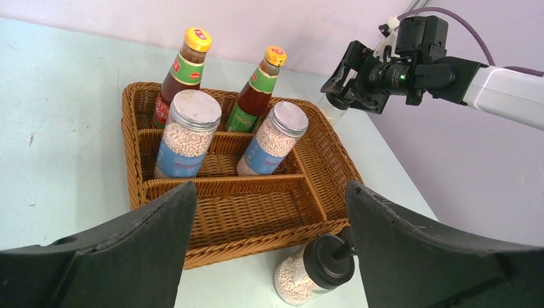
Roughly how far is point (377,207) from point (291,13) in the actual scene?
Somewhere around 66.2 centimetres.
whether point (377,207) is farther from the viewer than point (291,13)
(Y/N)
N
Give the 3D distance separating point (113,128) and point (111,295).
It's about 42.8 centimetres.
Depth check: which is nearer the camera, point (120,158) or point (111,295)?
Point (111,295) is closer.
